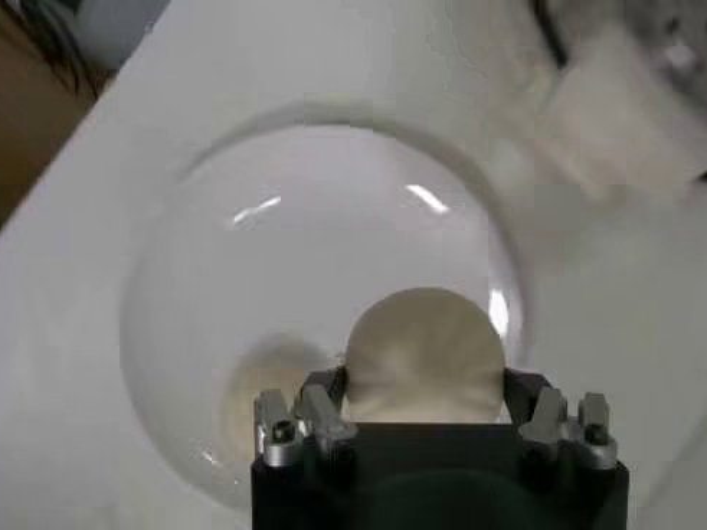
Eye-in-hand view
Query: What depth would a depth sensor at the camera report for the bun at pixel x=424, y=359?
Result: 21.6 cm
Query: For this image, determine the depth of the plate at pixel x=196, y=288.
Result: 39.3 cm
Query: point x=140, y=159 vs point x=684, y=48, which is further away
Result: point x=140, y=159
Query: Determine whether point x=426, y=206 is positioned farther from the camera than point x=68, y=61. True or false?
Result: false
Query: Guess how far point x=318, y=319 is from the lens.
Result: 40.2 cm
